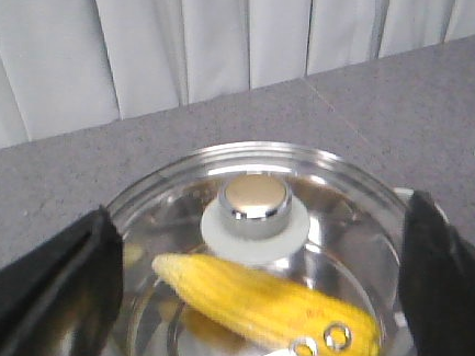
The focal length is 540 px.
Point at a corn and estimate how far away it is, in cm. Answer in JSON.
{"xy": [272, 311], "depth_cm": 37.5}
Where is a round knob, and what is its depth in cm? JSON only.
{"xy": [253, 199], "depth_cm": 31.7}
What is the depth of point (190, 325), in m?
0.39
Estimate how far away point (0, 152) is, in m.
0.66
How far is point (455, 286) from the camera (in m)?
0.09
